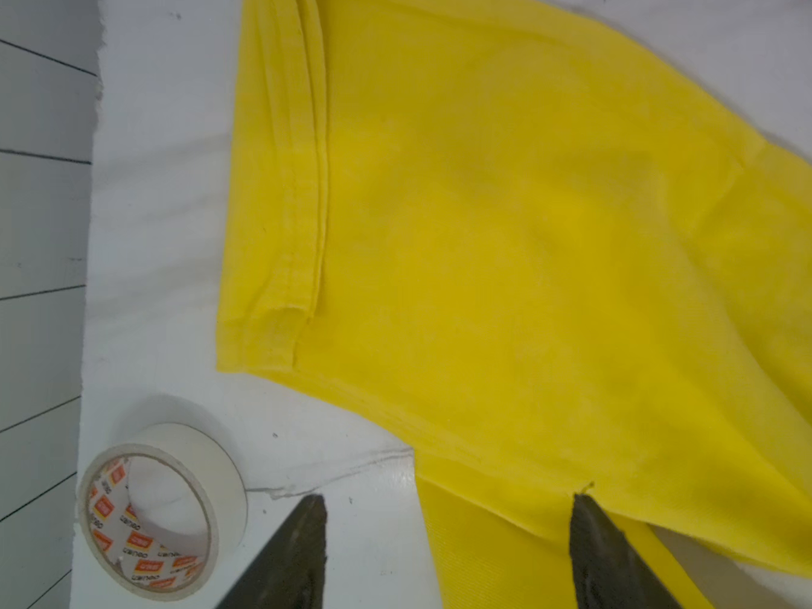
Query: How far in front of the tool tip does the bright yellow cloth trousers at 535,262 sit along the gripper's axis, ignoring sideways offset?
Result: Something like 11.5cm.
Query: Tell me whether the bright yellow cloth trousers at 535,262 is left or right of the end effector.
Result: Right.
